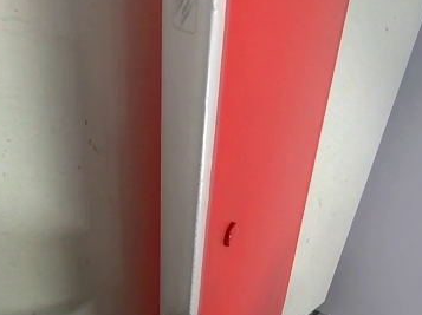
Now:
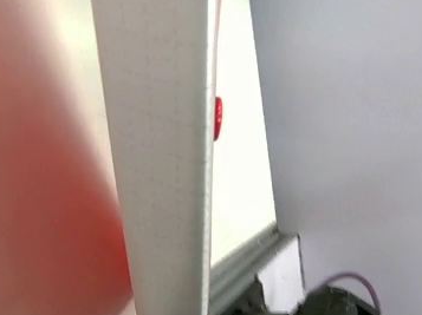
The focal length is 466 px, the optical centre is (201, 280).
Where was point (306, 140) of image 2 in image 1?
[375, 235]
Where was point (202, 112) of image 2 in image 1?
moved
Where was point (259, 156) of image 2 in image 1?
[339, 238]
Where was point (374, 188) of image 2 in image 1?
[418, 305]
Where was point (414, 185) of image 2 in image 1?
out of view
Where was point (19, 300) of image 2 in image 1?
out of view
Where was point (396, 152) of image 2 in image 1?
out of view
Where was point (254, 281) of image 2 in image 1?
out of view
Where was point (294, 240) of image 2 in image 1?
out of view
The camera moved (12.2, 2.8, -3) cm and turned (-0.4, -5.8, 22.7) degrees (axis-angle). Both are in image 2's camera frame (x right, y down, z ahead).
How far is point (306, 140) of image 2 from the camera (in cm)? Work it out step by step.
Match in image 1: (375, 235)
Lens distortion: small
Corrected for the turn = (375, 235) rotated by (0.4, 5.8, -22.7) degrees = (397, 154)
Parallax in x = 397 - 306 = 91 px
Pixels from centre = 397 - 201 = 196 px
Depth = (focal length * move right - pixels from centre * move ahead) / parallax = (466 * 12.2 - 196 * (-3)) / 91 = (5685.2 - (-588)) / 91 = 6273.2 / 91 = 68.9 cm
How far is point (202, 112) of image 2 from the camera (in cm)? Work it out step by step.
Match in image 1: it moved, so can't triangulate
Depth ≈ 6.1 cm
